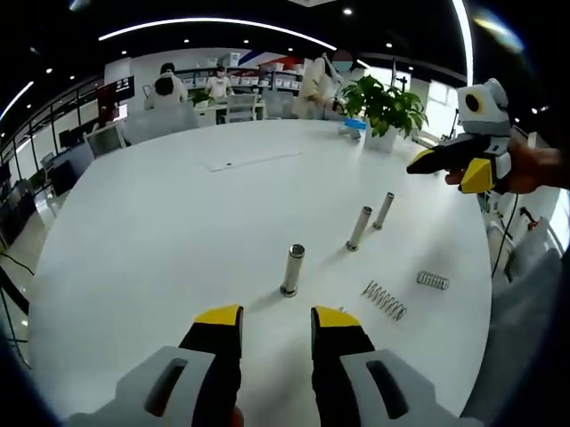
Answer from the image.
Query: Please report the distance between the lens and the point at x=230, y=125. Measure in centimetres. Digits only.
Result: 84.5
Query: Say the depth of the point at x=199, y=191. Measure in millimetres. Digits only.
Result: 310
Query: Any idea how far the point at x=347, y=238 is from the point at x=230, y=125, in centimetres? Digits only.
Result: 86.2
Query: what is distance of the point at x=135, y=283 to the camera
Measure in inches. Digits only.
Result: 6.1
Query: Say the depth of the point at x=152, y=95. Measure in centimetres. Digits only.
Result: 141.8
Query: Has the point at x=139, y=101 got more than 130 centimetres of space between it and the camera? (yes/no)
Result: yes
